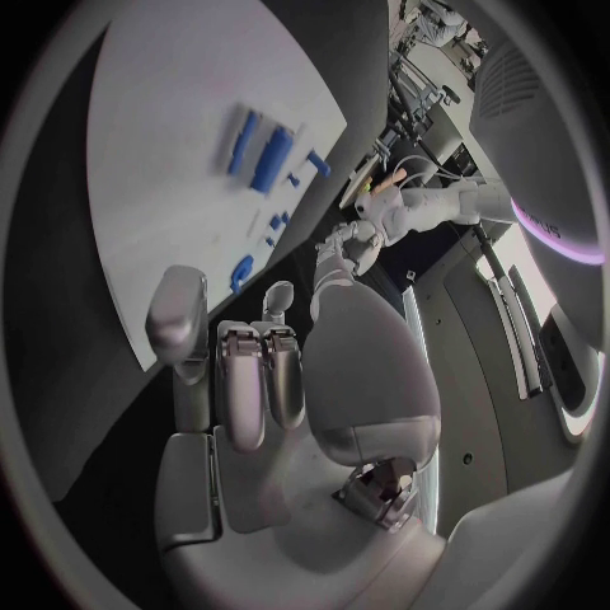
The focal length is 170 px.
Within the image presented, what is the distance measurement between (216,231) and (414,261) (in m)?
2.712

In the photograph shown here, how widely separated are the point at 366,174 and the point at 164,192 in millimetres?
1656

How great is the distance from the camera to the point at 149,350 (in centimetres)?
19.6

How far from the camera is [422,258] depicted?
214.6 centimetres

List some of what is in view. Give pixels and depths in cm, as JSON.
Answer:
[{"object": "board", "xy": [165, 191], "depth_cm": 10.0}]

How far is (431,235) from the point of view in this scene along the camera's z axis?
78.29 inches

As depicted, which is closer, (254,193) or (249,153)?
(249,153)

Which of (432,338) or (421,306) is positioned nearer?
(432,338)

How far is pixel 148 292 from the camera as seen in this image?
143 mm

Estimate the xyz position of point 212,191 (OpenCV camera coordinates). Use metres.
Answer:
(-0.091, -0.094, 0.147)

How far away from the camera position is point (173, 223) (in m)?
0.128

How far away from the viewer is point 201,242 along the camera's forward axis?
0.185 metres

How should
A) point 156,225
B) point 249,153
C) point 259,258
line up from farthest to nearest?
point 259,258, point 249,153, point 156,225

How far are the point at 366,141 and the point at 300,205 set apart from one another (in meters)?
0.340

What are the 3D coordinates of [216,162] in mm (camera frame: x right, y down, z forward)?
(-78, -106, 125)

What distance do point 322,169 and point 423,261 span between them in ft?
8.712

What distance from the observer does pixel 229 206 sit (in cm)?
18.9

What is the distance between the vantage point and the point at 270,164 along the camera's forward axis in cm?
15.5
